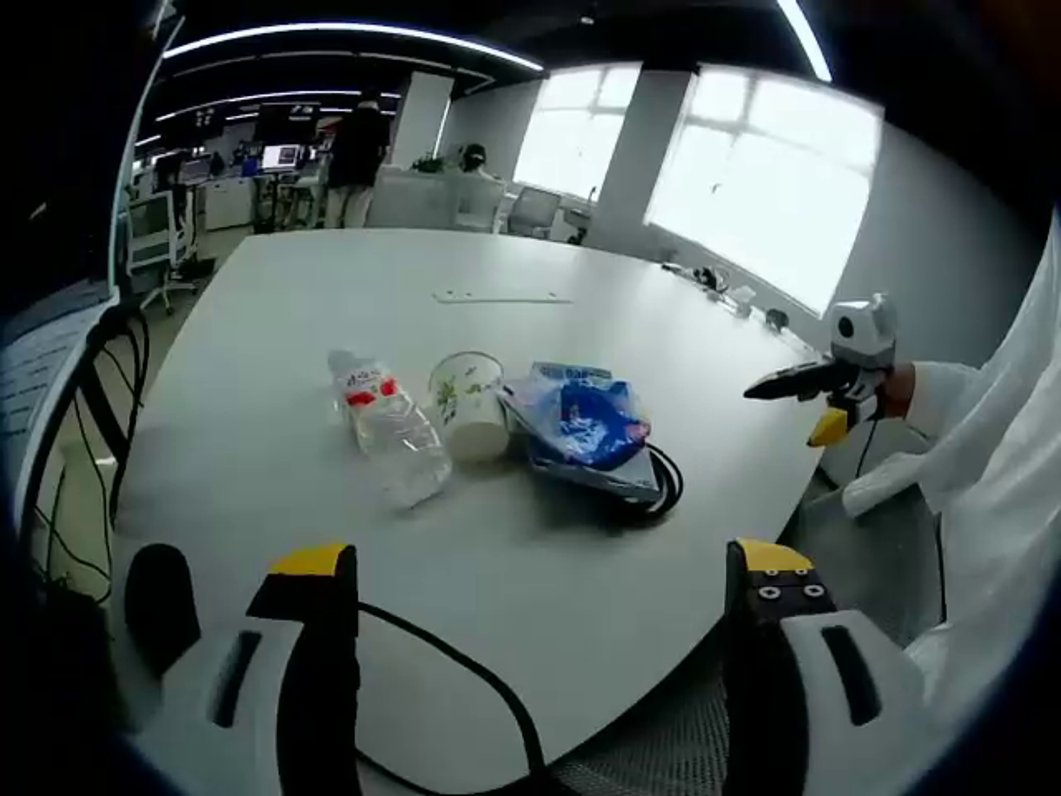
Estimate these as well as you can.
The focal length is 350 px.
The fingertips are 0.116 m off the table.
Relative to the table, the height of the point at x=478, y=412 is 0.050 m.
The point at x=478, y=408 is 0.051 m above the table.
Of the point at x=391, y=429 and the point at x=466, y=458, the point at x=391, y=429 is higher.
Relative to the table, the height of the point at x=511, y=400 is 0.059 m.
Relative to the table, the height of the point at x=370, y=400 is 0.052 m.
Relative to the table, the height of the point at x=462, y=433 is 0.034 m.
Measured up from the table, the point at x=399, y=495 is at 0.000 m.
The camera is 0.225 m above the table.
